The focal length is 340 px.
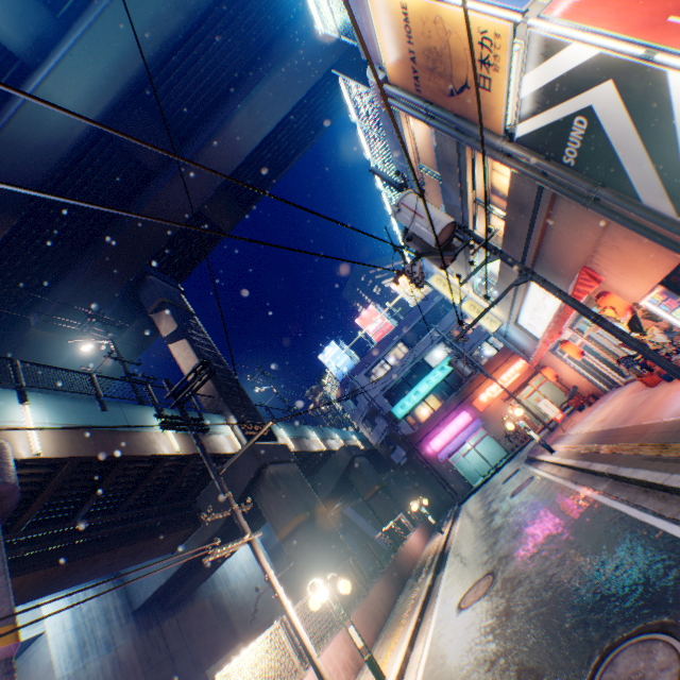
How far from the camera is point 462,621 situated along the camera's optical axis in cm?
745

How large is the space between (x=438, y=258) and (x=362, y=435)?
34102 millimetres

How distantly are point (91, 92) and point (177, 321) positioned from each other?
12.3m

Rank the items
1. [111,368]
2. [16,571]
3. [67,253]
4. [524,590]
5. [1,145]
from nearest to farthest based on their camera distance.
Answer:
[524,590] < [16,571] < [1,145] < [67,253] < [111,368]

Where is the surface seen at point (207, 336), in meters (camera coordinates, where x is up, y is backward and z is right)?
(0.27, -24.34, -9.47)

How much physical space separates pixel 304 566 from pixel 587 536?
493 inches

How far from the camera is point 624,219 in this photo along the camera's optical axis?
7.67 m

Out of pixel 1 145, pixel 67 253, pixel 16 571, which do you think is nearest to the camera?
pixel 16 571

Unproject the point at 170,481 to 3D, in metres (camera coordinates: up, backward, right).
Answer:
(-6.40, -15.34, -7.64)

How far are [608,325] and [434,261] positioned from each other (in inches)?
172

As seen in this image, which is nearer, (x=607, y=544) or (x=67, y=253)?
(x=607, y=544)

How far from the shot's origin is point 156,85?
18734 millimetres

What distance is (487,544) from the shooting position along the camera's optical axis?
1119cm

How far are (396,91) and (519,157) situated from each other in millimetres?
4587

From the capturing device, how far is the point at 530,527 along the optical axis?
362 inches

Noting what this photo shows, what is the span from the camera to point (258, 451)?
17297 millimetres

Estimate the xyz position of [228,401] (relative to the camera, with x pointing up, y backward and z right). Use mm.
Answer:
(-3473, -19328, -6312)

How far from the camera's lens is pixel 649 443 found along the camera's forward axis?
695 centimetres

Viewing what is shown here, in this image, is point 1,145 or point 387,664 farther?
point 1,145

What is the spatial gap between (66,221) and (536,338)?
27.9m

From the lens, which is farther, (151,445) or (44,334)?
(44,334)

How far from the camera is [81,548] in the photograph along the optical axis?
468 inches

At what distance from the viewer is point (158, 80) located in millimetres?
18641
